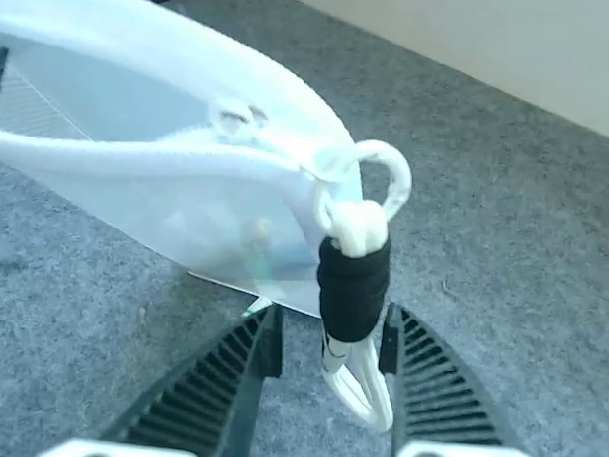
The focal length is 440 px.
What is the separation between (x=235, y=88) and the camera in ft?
0.304

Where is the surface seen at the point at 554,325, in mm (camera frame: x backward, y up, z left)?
(-273, -60, -155)

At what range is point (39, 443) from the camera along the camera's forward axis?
239mm

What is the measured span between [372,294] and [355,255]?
0.014 metres

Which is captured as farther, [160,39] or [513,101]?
[513,101]

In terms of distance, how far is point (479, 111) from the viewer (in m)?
0.423

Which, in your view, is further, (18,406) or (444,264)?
(444,264)

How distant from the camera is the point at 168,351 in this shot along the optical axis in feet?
0.890

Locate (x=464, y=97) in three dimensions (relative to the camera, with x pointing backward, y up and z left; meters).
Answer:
(-0.437, 0.129, -0.157)

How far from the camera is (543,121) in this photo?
40.9 centimetres

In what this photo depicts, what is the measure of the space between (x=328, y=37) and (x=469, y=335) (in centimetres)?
39.3

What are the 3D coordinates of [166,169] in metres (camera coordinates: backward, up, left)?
(-0.092, 0.012, 0.028)

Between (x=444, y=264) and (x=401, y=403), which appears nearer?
(x=401, y=403)

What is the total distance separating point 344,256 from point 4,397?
255mm

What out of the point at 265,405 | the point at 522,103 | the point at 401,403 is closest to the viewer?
the point at 401,403

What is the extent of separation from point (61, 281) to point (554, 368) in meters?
0.318

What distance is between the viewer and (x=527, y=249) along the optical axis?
31.3 centimetres

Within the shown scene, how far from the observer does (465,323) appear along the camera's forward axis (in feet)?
0.906

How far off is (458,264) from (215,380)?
245 mm

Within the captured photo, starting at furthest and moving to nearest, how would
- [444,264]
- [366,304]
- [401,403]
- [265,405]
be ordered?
[444,264] > [265,405] > [366,304] > [401,403]

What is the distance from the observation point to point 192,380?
3.73 inches

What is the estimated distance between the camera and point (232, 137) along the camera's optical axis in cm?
9.4

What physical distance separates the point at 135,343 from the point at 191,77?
22.1 cm
